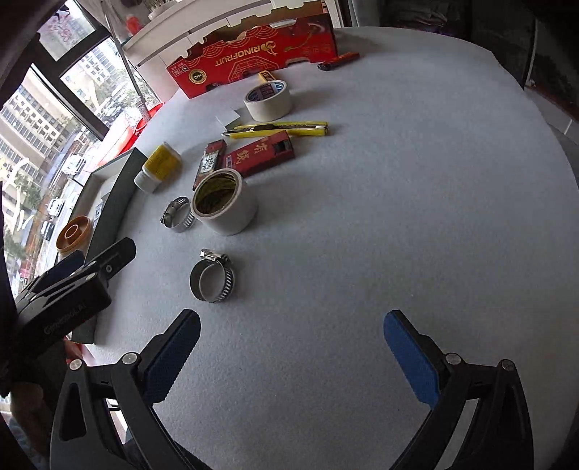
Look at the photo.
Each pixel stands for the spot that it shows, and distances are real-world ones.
For the log: distance between the point at (206, 75) and the point at (164, 199)? A rough figure will do. Don't use digits. Answer: Twenty-five centimetres.
What's the range from the camera to the point at (385, 367)? A rough figure will do. Don't use digits. Answer: Eleven centimetres.
Compute the norm of the vector from the point at (193, 104) to the point at (477, 218). A rough figure will do. Don't use digits. Answer: Forty-four centimetres.
